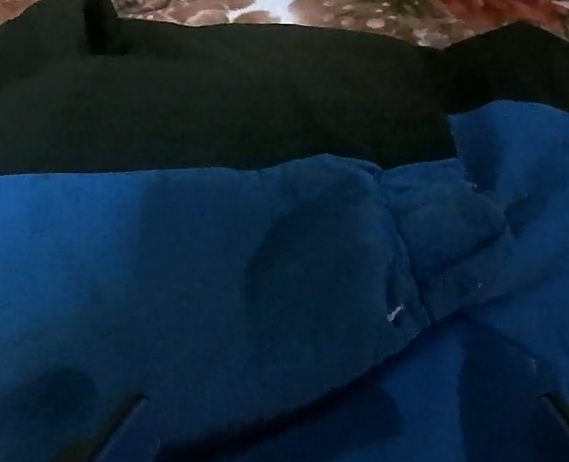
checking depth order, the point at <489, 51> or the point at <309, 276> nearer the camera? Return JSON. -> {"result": "point at <309, 276>"}
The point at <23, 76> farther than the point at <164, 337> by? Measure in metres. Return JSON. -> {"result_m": 0.058}
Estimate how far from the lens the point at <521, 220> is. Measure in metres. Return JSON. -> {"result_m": 0.171}
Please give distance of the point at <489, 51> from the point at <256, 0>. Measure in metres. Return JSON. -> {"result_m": 0.183}
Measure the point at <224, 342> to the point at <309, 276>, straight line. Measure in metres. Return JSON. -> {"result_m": 0.034}
